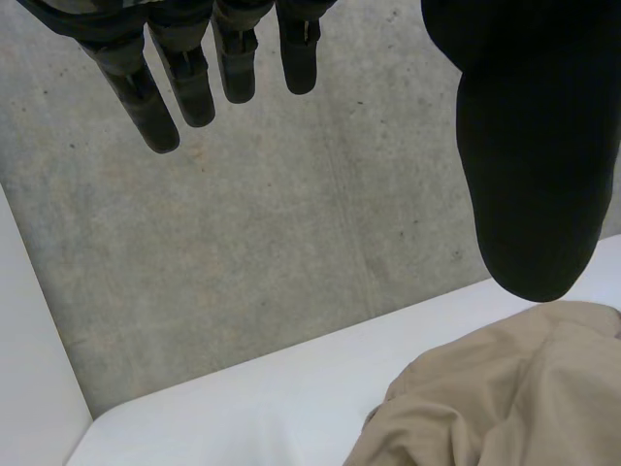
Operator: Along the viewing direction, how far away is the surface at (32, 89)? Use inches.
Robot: 24.7 inches
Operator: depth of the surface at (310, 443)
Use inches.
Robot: 18.2 inches
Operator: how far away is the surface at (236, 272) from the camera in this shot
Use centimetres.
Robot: 72.8 centimetres
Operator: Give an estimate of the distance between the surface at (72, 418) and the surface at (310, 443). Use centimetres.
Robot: 43.2 centimetres
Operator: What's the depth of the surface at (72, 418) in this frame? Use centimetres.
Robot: 62.8 centimetres
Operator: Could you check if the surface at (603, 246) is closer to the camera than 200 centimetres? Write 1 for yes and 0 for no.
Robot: 1
